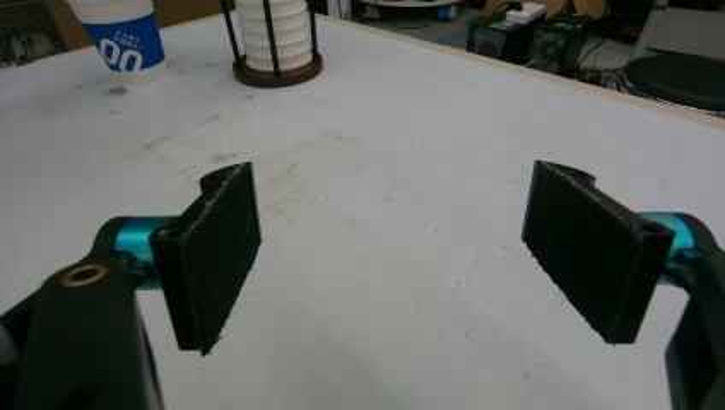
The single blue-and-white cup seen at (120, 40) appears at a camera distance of 39.6 cm.
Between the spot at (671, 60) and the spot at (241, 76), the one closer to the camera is the spot at (241, 76).
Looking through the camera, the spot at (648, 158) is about 30.4 cm away.
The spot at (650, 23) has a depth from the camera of 138.6 cm.
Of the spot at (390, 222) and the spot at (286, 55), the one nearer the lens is the spot at (390, 222).
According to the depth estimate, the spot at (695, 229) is 7.8 cm from the camera.
